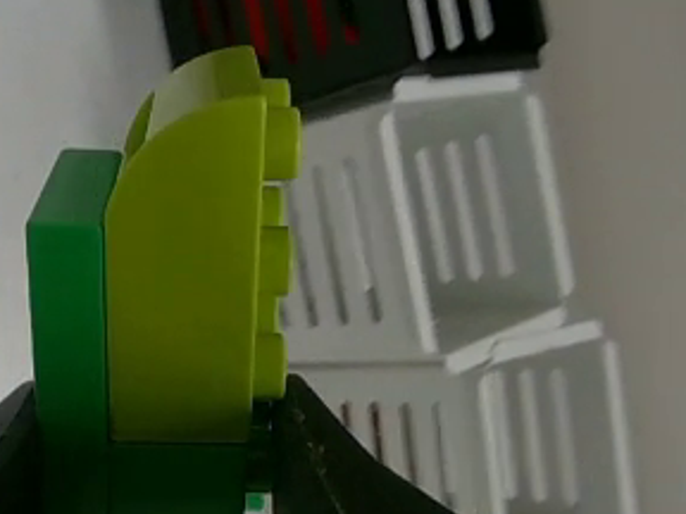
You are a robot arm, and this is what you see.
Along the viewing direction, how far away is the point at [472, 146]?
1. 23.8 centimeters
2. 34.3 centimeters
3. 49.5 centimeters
2.

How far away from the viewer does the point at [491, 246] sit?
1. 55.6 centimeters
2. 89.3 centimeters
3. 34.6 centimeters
3.

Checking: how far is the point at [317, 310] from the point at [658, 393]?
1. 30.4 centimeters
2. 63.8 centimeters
1.

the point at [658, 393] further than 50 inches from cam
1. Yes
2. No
2.

